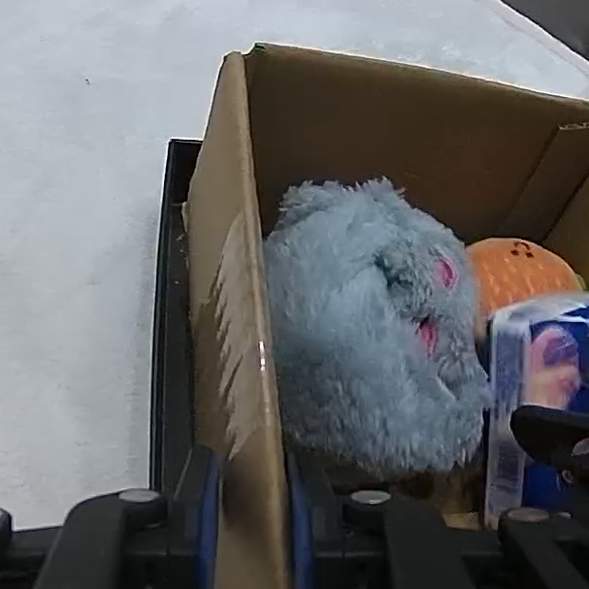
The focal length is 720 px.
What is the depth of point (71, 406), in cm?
24.6
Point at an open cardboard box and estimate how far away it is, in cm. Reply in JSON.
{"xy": [411, 102], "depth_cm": 23.7}
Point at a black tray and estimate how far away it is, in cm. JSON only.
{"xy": [169, 325], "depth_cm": 24.2}
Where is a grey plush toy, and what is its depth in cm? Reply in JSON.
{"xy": [363, 344], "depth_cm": 18.9}
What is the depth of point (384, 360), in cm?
19.0
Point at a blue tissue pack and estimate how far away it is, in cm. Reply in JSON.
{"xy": [547, 364], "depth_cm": 21.6}
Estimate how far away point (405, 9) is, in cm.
45.7
